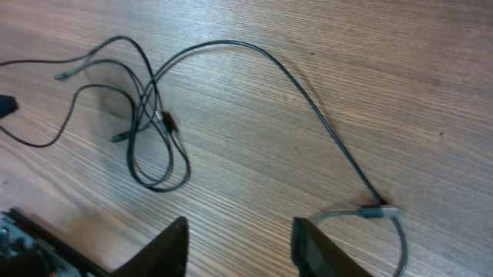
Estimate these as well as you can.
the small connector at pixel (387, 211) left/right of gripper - Right
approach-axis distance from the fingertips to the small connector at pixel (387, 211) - 0.114m
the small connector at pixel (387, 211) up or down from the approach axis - Down
